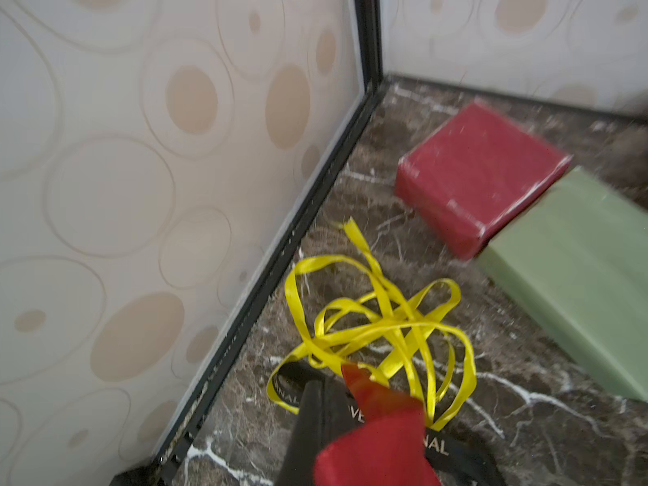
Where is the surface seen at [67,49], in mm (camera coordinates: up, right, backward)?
(121, -171, -179)

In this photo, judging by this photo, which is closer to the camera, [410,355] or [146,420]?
[410,355]

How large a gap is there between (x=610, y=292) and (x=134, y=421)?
545mm

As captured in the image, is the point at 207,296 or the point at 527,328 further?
the point at 207,296

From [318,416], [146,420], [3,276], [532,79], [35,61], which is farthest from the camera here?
[532,79]

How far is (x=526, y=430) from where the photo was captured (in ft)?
0.92

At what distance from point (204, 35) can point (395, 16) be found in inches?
13.61

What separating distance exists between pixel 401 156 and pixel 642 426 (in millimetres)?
384

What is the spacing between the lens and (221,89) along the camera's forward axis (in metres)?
0.29

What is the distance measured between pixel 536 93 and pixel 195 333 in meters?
0.63

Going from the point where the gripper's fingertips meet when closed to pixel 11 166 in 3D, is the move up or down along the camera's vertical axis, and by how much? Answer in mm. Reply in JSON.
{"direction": "up", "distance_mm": 98}

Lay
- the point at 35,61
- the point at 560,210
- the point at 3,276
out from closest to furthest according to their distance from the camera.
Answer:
the point at 35,61 → the point at 3,276 → the point at 560,210

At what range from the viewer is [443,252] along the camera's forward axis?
36.4 centimetres

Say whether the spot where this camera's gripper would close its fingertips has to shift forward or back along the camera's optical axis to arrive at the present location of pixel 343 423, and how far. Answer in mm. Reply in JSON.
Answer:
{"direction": "back", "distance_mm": 22}

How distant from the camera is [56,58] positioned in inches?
6.94

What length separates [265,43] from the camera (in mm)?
316

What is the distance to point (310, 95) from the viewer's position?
1.388 feet

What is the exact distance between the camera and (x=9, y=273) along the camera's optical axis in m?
0.19

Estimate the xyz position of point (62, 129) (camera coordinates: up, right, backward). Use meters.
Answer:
(0.076, -0.186, -0.191)

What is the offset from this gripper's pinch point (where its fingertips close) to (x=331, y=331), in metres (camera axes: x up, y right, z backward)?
(-0.058, 0.011, -0.262)

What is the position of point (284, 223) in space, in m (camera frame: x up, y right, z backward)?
(0.032, -0.071, -0.485)

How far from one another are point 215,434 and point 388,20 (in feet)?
2.10

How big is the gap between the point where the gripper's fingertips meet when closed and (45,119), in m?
0.24

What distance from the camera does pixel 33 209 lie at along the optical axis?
0.634 feet

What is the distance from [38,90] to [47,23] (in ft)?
0.13

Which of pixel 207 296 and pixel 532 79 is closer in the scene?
pixel 207 296

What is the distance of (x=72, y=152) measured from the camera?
200 millimetres
